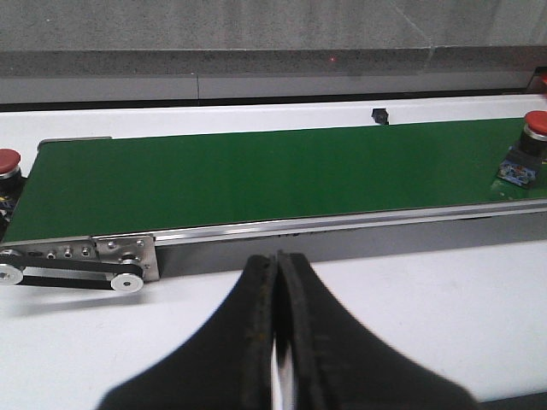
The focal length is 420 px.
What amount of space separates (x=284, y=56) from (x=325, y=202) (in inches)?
12.03

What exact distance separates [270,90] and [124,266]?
40.0cm

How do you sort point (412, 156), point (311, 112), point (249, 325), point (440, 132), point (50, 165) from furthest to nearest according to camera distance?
1. point (311, 112)
2. point (440, 132)
3. point (412, 156)
4. point (50, 165)
5. point (249, 325)

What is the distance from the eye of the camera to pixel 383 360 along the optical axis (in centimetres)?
6.8

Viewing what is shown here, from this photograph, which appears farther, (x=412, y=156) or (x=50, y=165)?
(x=412, y=156)

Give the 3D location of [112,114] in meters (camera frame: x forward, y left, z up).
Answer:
(0.645, 0.248, 0.111)

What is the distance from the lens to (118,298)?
40.6 cm

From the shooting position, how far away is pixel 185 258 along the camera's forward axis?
0.447 m

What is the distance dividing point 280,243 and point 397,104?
1.228ft

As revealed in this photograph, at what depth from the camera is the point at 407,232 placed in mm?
491

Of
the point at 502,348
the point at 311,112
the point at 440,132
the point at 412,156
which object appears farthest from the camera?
the point at 311,112

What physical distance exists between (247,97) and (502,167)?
0.388 m

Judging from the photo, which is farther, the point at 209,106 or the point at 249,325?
the point at 209,106

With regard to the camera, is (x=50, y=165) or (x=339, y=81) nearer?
(x=50, y=165)

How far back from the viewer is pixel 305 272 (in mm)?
105

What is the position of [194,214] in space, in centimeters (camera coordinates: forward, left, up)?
(40.1, 7.6, -2.7)

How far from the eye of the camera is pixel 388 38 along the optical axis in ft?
2.223

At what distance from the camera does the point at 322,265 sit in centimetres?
45.1

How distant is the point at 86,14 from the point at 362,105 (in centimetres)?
47.5

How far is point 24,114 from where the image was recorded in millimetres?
628

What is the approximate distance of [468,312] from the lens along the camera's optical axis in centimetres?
41.4

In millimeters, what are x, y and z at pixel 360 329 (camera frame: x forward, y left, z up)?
(79, -16, -27)

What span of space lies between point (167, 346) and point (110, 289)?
0.073m
